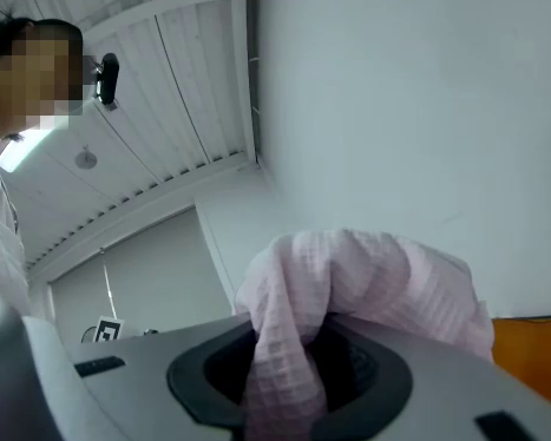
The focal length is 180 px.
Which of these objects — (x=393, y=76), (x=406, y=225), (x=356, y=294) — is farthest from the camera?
(x=406, y=225)

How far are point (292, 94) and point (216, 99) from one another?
3.220 feet

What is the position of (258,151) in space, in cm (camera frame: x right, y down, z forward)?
(-22.2, -89.7, 224.4)

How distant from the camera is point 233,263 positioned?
1790 millimetres

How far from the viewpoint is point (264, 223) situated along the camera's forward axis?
1.944 m

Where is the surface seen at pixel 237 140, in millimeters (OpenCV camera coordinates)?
(-485, -1005, 2146)

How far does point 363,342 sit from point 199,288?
79.61 inches

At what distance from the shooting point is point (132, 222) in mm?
2043

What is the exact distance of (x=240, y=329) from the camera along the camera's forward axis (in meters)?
0.076

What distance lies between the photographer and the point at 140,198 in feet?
6.951

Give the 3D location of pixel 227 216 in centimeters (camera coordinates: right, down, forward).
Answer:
(-54.8, -4.8, 199.6)

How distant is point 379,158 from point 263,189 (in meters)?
1.616

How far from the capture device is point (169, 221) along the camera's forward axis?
2.077m

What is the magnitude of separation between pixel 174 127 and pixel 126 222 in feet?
4.608

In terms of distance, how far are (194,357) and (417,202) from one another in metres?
0.680

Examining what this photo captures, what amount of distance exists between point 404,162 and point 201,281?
1983mm

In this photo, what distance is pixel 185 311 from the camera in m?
1.684

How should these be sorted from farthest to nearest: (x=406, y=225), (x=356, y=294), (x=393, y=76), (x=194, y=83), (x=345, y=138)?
1. (x=194, y=83)
2. (x=345, y=138)
3. (x=406, y=225)
4. (x=393, y=76)
5. (x=356, y=294)

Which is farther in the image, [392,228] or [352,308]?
[392,228]

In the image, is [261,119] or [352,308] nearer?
[352,308]

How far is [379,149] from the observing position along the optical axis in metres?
0.579

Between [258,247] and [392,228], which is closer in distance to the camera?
[392,228]

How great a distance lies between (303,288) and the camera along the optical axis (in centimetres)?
8.7
